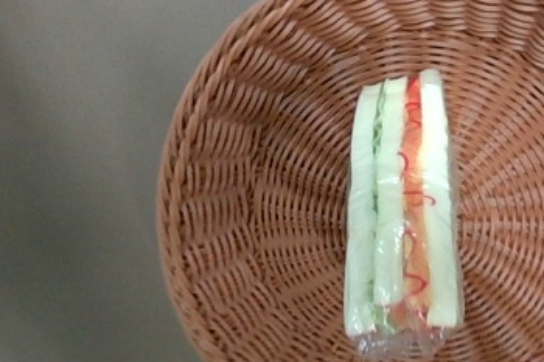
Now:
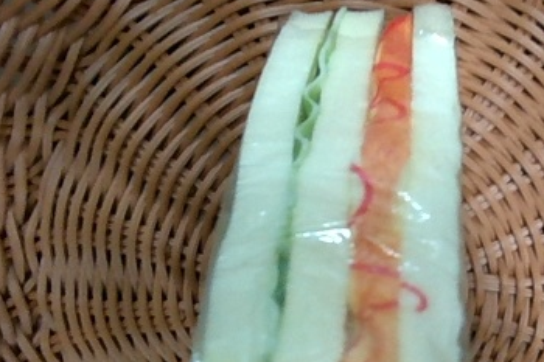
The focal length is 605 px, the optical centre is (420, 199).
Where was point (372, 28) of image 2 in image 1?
[402, 87]
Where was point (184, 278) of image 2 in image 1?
[333, 234]
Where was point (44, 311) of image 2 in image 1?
[267, 265]
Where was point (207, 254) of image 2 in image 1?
[343, 218]
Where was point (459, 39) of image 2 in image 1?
[447, 80]
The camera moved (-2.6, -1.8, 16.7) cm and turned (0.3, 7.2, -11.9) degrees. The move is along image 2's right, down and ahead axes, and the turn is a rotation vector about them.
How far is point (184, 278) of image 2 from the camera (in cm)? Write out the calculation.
In image 1: (333, 234)
Lens distortion: small
With the camera's turn undone = (333, 234) rotated by (-0.3, -7.2, 11.9) degrees = (248, 211)
Disparity in y = 211 - 278 = -67 px
Pixels from centre = 211 - 199 = 12 px
Depth = (focal length · move down - pixels from centre · move ahead) / disparity = (605 · (-1.8) - 12 · 16.7) / (-67) = (-1089 - 200.4) / (-67) = -1289.4 / (-67) = 19.2 cm
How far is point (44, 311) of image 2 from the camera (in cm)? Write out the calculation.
In image 1: (267, 265)
Lens distortion: small
With the camera's turn undone = (267, 265) rotated by (-0.3, -7.2, 11.9) degrees = (172, 229)
Disparity in x = 172 - 44 = 128 px
Pixels from centre = 172 - 420 = -248 px
Depth = (focal length · move right - pixels from centre · move ahead) / disparity = (605 · (-2.6) - (-248) · 16.7) / 128 = (-1573 - (-4141.6)) / 128 = 2568.6 / 128 = 20.1 cm
